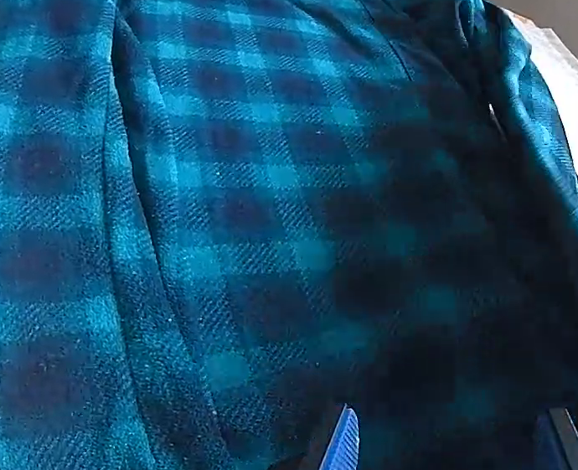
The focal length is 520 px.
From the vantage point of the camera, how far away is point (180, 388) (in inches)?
6.98

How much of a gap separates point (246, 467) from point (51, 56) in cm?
22.4

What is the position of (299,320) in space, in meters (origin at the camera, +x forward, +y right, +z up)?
(0.222, 0.004, -0.037)

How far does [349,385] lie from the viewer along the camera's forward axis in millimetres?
211

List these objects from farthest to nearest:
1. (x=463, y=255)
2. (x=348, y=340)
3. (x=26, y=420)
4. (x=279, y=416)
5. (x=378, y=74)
1. (x=378, y=74)
2. (x=463, y=255)
3. (x=348, y=340)
4. (x=279, y=416)
5. (x=26, y=420)

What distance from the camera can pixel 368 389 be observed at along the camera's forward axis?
0.21m

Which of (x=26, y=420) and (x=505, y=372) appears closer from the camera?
(x=26, y=420)

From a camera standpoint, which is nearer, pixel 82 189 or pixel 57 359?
pixel 57 359

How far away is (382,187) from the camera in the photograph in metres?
0.29

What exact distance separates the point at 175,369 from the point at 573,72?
716 mm

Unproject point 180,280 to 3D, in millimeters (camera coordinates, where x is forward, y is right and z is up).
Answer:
(211, -46, -18)

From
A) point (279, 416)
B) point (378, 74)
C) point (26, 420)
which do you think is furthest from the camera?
point (378, 74)

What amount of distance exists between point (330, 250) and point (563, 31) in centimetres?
137.9

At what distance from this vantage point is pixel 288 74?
328 millimetres

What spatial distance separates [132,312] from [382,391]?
0.11 meters

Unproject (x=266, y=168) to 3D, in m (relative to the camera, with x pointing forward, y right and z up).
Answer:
(0.271, -0.012, 0.034)

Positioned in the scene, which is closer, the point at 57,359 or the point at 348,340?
the point at 57,359

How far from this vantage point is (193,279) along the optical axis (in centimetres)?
21.6

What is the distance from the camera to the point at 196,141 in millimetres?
266

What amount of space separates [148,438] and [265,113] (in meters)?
0.19

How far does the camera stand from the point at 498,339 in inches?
9.78

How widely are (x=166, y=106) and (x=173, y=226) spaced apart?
3.14 inches

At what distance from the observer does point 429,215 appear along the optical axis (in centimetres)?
28.7
